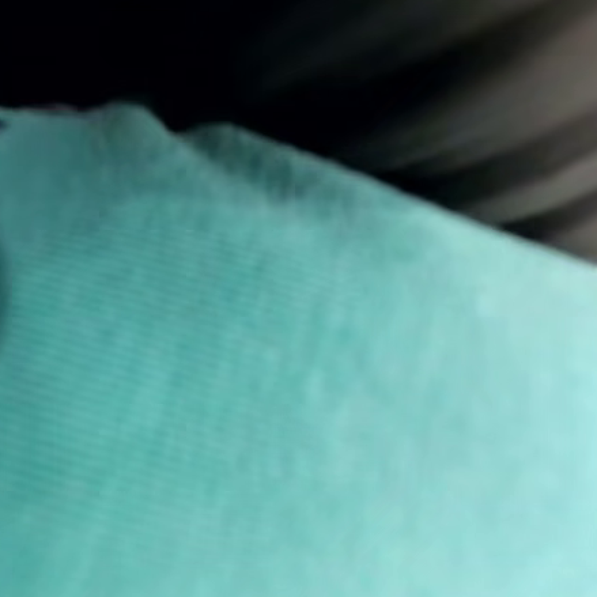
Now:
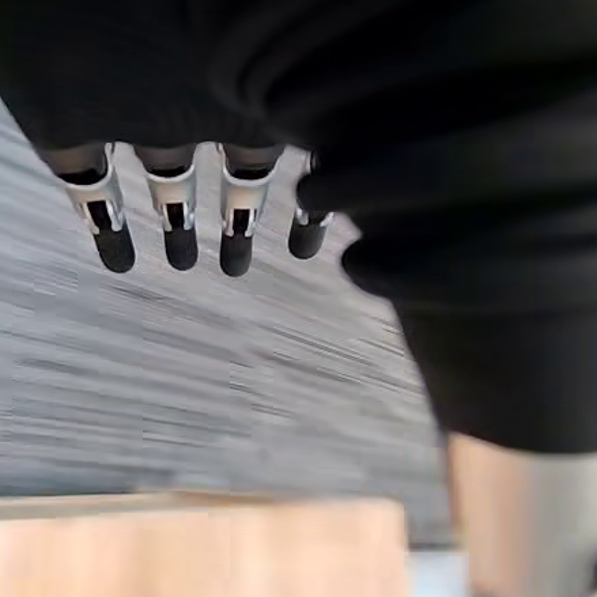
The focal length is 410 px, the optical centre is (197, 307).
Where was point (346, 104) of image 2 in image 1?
on the gripper
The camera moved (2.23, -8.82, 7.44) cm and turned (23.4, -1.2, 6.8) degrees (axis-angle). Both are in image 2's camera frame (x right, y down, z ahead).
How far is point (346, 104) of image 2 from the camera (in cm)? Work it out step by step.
In image 1: it moves with the camera, so can't triangulate
Depth ≈ 5.8 cm
